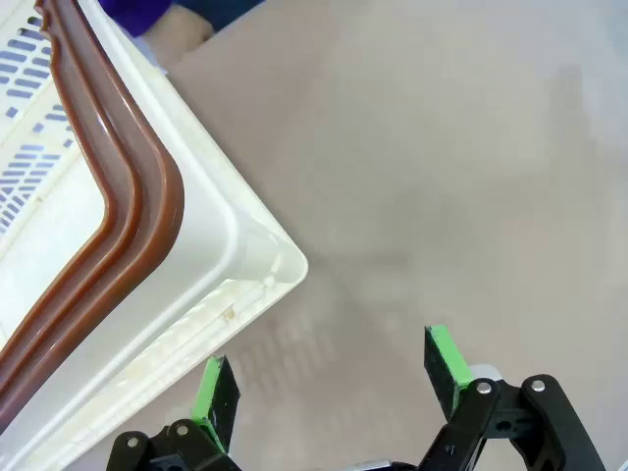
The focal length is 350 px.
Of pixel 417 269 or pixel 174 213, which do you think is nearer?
pixel 174 213

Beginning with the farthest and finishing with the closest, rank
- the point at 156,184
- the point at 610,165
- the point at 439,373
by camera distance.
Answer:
the point at 610,165 → the point at 439,373 → the point at 156,184

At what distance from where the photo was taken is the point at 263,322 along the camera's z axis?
259mm

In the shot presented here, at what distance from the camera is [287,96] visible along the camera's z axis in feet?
0.911

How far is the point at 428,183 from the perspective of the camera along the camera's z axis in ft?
0.844

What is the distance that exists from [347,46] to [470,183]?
0.161 metres

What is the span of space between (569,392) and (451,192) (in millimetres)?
194

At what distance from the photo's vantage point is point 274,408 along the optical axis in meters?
0.250

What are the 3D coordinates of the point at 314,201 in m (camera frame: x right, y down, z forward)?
(-0.005, -0.040, 0.265)

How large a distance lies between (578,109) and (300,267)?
0.293 meters

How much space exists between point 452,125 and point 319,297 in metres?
0.174

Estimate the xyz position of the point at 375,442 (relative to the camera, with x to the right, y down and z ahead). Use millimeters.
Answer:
(41, 141, 239)

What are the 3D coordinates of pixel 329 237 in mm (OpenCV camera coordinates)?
(6, -12, 260)

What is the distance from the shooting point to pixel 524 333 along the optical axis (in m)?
0.236

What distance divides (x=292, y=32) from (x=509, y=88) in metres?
0.204

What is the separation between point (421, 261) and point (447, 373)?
0.491 feet

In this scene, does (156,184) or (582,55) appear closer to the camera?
(156,184)

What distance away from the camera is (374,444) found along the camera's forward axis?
23.9 centimetres

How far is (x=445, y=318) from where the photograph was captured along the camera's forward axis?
245 millimetres

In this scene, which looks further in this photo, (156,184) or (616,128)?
(616,128)

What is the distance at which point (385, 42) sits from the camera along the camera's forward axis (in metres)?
0.275

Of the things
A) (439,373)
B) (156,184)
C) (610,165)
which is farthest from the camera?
(610,165)

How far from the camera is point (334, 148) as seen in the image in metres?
0.268
